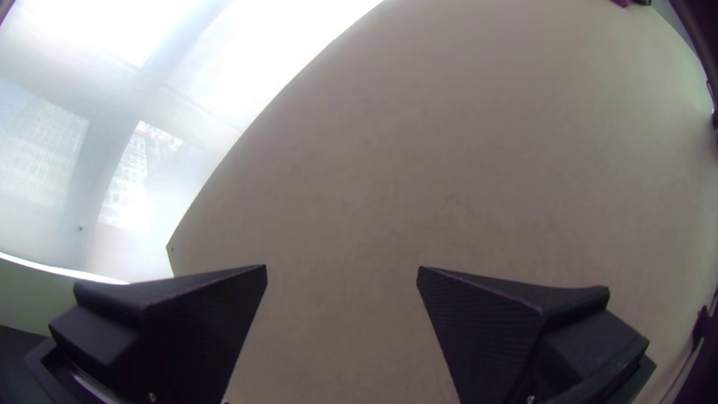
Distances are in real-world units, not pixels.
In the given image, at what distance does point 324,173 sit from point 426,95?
0.153 meters

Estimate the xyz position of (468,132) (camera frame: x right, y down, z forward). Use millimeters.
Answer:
(133, -77, 239)

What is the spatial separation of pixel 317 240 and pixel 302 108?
0.636 feet

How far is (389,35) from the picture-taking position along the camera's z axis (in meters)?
0.318

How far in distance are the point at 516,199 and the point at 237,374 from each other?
413mm

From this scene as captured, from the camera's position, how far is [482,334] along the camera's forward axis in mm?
61

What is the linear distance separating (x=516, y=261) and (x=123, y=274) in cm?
94.8

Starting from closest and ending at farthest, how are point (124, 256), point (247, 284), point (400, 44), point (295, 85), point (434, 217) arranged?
point (247, 284), point (434, 217), point (400, 44), point (295, 85), point (124, 256)

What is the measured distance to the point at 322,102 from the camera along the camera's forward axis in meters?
0.338

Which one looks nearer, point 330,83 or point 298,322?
point 298,322

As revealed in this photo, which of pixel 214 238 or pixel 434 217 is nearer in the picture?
pixel 434 217

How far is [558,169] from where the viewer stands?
186mm

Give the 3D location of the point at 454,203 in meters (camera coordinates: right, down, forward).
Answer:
(0.109, -0.004, 0.231)

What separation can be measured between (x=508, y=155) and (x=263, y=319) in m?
0.339

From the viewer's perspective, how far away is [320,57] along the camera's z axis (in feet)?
1.207

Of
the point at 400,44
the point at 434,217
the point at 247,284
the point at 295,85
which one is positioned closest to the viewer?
the point at 247,284

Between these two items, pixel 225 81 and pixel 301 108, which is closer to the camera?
pixel 301 108

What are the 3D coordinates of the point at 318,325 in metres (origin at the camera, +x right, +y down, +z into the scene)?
(-0.025, 0.130, 0.262)

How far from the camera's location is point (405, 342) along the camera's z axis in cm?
21.8

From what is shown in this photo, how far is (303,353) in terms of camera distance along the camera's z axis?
0.855ft

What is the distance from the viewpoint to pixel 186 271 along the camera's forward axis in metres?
0.394

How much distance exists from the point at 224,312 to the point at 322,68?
14.88 inches

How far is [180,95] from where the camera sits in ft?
1.306
